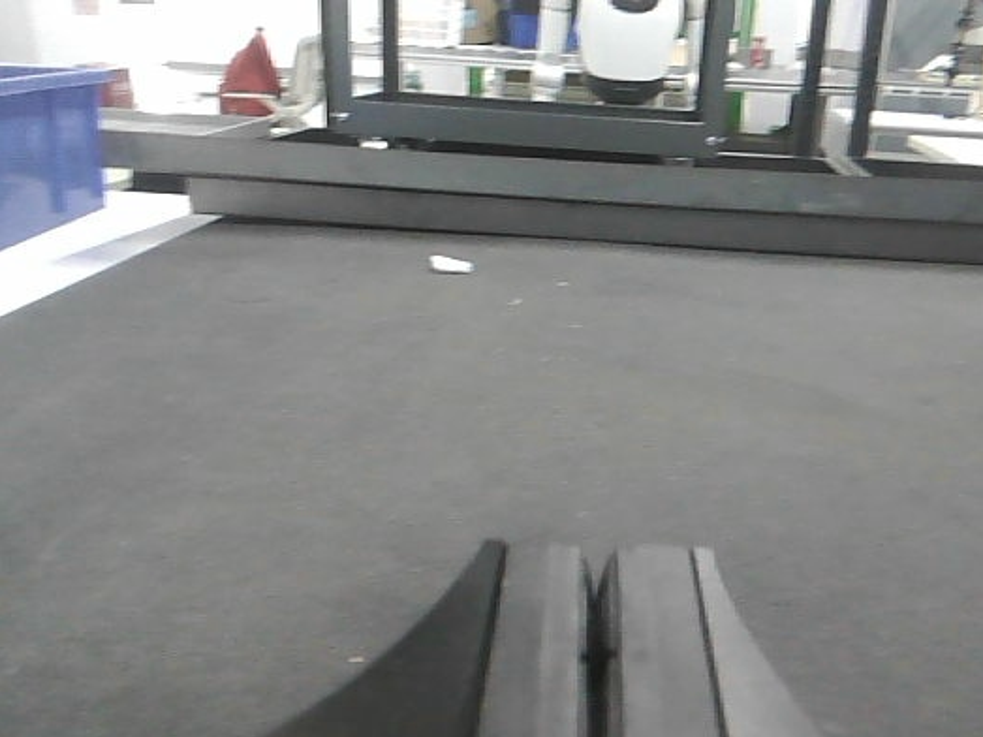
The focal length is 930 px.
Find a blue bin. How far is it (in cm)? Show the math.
Position in the image: (44, 151)
Opposite edges: (52, 68), (52, 228)
Apparent size = 228 - 68 = 160 px
Real size ≈ 15.5 cm
Depth = focal length × real size / apparent size = 930 × 15.5 / 160 = 90.1 cm
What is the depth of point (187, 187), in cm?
102.5
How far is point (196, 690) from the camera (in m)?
0.31
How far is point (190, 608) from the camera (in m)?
0.36
